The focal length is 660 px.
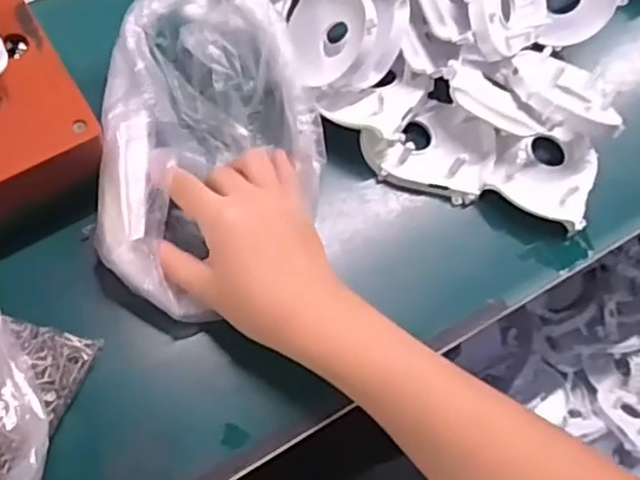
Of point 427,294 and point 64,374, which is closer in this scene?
point 64,374

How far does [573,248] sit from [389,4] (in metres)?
0.19

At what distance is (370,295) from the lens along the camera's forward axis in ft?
1.36

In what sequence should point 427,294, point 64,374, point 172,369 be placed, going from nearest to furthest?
point 64,374 → point 172,369 → point 427,294

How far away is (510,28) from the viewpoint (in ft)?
1.53

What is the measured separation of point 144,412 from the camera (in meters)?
0.37

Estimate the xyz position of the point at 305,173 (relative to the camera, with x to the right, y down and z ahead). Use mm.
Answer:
(-10, -42, 418)

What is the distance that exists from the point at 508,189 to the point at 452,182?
1.40 inches

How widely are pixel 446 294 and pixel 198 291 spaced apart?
15.7 cm

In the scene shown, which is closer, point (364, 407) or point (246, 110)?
point (364, 407)

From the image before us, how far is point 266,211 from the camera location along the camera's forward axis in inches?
14.35

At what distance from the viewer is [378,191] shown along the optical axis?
44.2 cm

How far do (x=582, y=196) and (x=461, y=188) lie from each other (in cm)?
7.1

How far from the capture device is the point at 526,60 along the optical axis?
47.5 centimetres

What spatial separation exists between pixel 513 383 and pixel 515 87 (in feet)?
1.01

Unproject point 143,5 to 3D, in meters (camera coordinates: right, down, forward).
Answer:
(-0.113, -0.151, 0.402)

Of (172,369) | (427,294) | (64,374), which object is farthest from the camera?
(427,294)

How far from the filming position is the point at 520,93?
0.44 m

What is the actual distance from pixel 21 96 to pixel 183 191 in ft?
0.35

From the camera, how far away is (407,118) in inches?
16.98

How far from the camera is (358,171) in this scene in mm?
445

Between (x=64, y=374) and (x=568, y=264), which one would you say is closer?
(x=64, y=374)

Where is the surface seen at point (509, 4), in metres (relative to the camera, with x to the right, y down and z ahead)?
(0.124, -0.159, 0.465)
